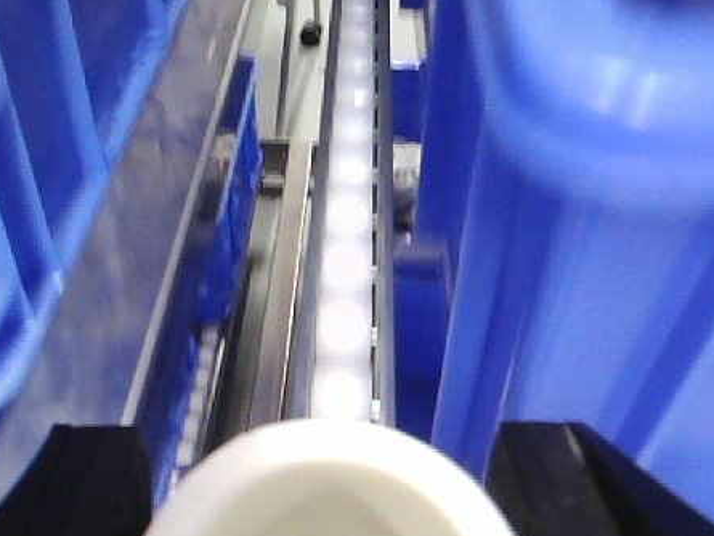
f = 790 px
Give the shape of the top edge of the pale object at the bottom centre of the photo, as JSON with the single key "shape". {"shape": "curved"}
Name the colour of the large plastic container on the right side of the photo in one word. Blue
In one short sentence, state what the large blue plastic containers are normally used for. They are normally used for storing and carrying items.
how far between the spot at x=339, y=69 and the white roller track at x=350, y=227
Give it in millimetres. Digits only. 164
